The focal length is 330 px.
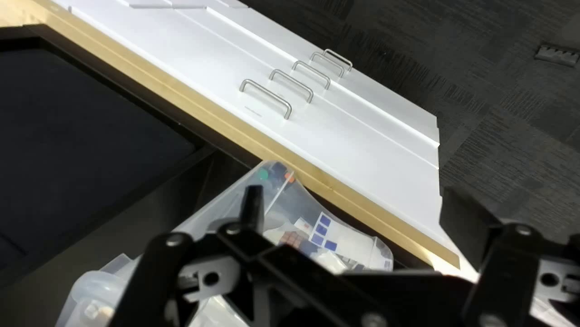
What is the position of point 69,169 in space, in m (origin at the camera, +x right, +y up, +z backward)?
(-0.261, -0.006, -0.391)

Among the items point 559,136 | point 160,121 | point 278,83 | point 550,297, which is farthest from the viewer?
point 559,136

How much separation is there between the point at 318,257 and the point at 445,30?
1068mm

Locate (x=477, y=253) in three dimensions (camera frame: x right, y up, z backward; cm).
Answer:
(7.3, -3.5, -13.2)

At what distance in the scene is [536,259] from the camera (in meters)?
0.09

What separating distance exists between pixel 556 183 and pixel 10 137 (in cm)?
155.7

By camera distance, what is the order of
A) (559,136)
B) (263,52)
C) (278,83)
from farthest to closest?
(559,136)
(263,52)
(278,83)

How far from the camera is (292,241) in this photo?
17.24 inches

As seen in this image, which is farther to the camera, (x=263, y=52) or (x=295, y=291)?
(x=263, y=52)

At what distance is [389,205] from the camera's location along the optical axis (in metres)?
0.55

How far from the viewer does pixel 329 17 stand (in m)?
1.29

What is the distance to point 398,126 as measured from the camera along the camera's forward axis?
0.91 metres

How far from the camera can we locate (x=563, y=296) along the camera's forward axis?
0.11 meters

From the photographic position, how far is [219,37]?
2.798 feet

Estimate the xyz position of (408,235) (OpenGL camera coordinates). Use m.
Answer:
(0.176, -0.108, -0.504)

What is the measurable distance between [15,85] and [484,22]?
1271 mm

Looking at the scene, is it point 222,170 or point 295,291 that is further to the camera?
point 222,170

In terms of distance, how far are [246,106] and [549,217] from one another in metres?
1.31

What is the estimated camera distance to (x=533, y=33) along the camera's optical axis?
3.541ft

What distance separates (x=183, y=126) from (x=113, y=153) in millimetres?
114

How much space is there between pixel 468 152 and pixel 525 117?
21.8 cm

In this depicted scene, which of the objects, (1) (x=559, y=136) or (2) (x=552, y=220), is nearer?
(1) (x=559, y=136)

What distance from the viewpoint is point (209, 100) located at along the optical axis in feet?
1.88
